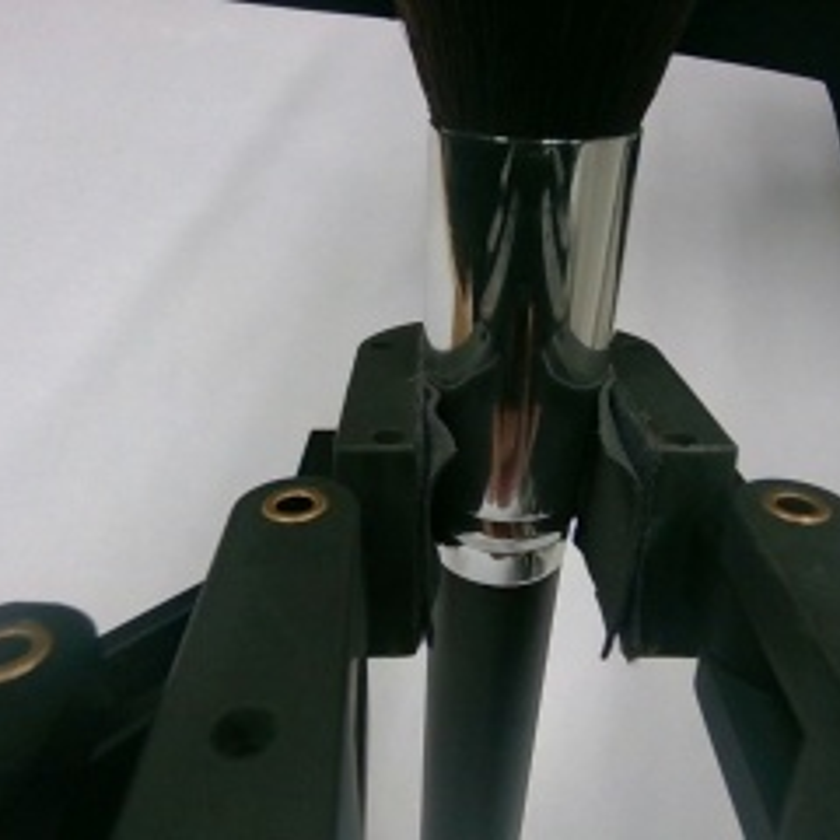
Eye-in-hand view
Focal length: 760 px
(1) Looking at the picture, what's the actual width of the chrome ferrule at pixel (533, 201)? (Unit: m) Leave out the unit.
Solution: 0.021
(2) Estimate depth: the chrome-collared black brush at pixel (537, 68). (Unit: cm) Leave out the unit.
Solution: 6.9
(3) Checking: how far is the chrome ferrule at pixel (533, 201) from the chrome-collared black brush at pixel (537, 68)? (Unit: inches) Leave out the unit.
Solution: 0.5
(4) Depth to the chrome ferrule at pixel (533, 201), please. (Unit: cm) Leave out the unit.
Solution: 7.6
